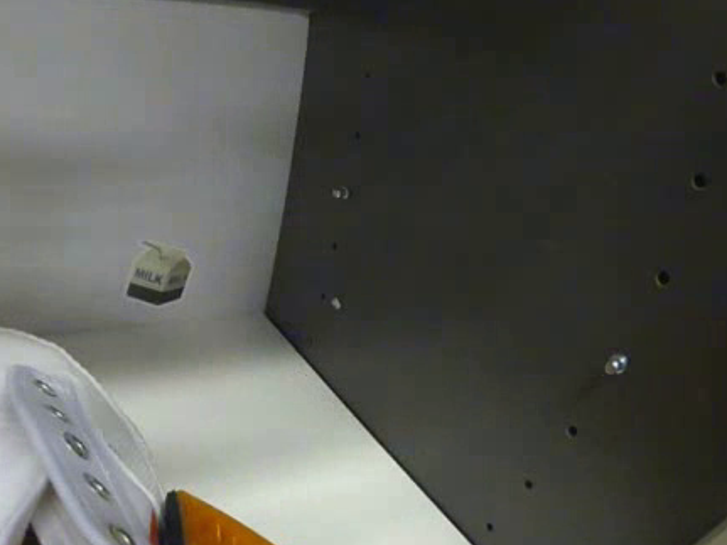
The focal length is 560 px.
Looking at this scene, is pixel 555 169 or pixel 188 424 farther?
pixel 188 424

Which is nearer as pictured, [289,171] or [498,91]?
[498,91]

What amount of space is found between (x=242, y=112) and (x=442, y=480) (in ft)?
0.74

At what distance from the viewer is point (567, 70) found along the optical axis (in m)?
0.16

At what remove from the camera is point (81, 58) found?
0.660ft

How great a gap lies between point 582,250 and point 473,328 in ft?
0.20

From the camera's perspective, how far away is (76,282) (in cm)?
25.8

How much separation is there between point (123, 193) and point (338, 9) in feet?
0.51

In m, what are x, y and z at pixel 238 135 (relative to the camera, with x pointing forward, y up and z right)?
(0.272, 0.082, -0.063)

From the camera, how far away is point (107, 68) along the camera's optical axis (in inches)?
8.32

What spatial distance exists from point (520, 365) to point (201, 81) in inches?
8.06

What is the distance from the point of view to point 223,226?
296 millimetres

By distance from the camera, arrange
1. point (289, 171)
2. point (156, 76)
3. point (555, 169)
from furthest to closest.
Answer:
point (289, 171)
point (156, 76)
point (555, 169)

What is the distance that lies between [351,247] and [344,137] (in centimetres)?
6.1

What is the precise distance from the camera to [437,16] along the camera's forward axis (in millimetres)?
196

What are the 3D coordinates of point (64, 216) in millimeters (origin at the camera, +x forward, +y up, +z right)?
(236, 31, -146)

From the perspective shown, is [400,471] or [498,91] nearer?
[498,91]

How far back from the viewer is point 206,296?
0.32 m

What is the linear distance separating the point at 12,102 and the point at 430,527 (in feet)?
0.94

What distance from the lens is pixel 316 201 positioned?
288 mm

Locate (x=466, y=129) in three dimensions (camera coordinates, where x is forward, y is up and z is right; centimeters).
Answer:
(20.0, 5.9, 4.2)

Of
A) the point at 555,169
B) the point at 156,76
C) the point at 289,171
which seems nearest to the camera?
the point at 555,169

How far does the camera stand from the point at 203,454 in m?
0.23
